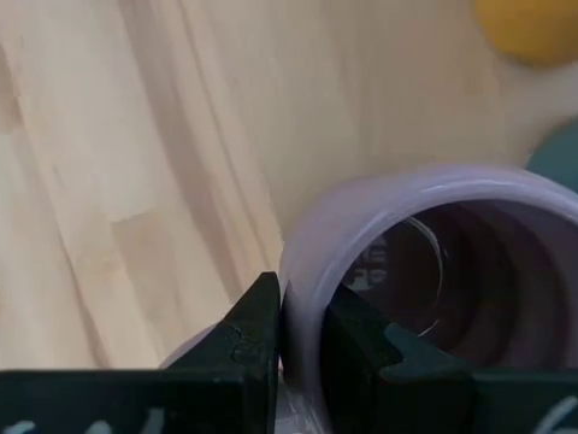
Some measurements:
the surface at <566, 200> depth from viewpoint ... 9.2cm.
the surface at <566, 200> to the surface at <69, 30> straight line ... 37.4cm.
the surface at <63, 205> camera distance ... 32.7cm.
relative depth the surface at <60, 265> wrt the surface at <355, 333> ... 25.9cm.
